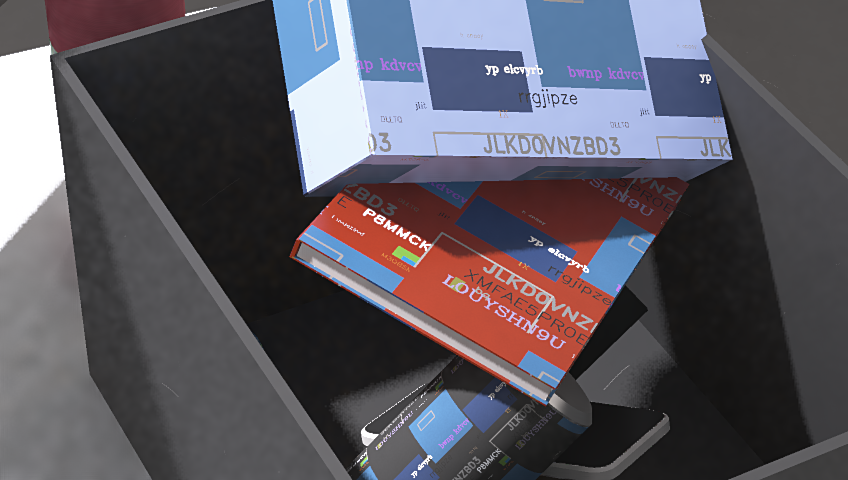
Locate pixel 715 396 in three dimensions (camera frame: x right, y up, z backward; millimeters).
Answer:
(160, -86, -1232)

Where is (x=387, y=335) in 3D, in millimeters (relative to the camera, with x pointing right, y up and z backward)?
(-21, -54, -1279)

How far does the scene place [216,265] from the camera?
4.088ft

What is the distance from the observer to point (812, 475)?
917 millimetres

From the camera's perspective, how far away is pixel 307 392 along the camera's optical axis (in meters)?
1.243

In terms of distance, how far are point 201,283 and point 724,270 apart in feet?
1.043

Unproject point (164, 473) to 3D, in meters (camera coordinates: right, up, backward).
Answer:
(-0.134, -0.121, -1.166)

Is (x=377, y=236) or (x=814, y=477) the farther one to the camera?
(x=377, y=236)

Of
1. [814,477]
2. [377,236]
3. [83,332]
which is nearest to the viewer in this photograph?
[814,477]

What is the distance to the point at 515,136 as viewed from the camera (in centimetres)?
104.4

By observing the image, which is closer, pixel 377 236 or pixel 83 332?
pixel 377 236

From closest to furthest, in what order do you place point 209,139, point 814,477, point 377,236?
point 814,477, point 377,236, point 209,139

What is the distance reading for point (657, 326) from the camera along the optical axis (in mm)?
1270

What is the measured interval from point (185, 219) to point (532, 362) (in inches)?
11.59

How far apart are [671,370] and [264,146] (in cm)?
26.0

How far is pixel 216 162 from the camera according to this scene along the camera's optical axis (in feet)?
3.940

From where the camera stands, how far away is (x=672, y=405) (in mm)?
1238

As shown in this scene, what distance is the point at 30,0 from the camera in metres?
3.146

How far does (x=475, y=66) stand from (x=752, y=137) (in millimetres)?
157

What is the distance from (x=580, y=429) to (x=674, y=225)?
0.743 feet

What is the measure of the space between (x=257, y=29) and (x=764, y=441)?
345 millimetres

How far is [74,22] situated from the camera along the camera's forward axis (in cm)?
120.6
